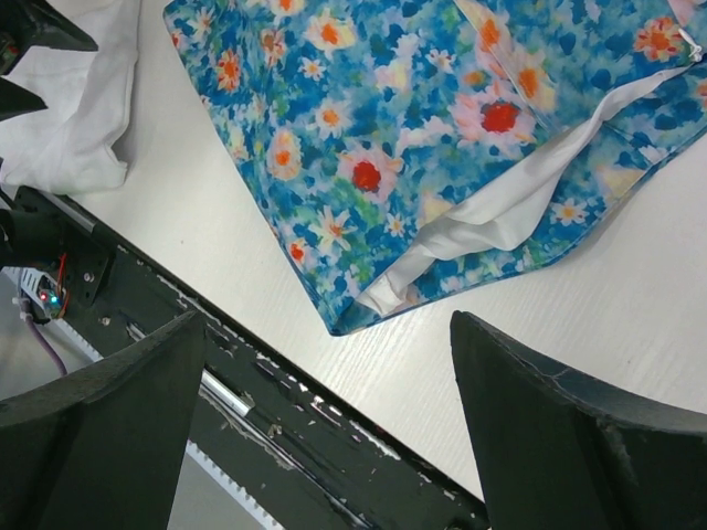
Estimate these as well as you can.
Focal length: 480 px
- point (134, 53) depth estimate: 19.9 inches
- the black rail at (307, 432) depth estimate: 15.4 inches
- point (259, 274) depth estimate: 16.5 inches
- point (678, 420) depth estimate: 2.7 inches
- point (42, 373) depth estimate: 21.4 inches
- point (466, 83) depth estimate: 11.8 inches
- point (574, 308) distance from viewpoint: 12.3 inches
